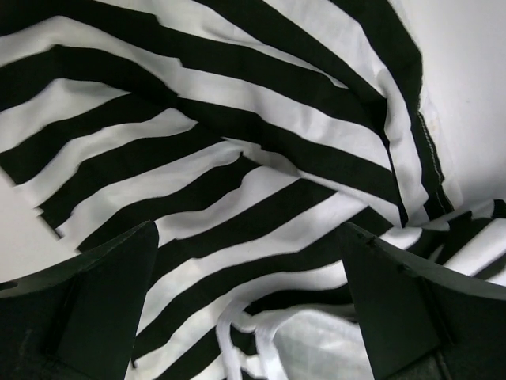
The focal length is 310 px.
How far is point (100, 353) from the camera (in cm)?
9.6
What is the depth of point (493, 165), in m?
0.23
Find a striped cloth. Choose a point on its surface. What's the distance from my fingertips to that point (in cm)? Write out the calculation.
Where the fingertips would meet: pixel (250, 233), depth ~ 14.9 cm
Striped cloth: pixel (250, 126), depth ~ 20.3 cm
Ahead = object depth - fingertip depth = 20.3 - 14.9 = 5.4 cm
Right of the fingertips ~ -0.1 cm
Down from the fingertips ~ -6.3 cm
Straight-line distance = sqrt(ahead**2 + right**2 + down**2) = sqrt(5.4**2 + (-0.1)**2 + (-6.3)**2) = 8.3 cm
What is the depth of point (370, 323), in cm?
11.6
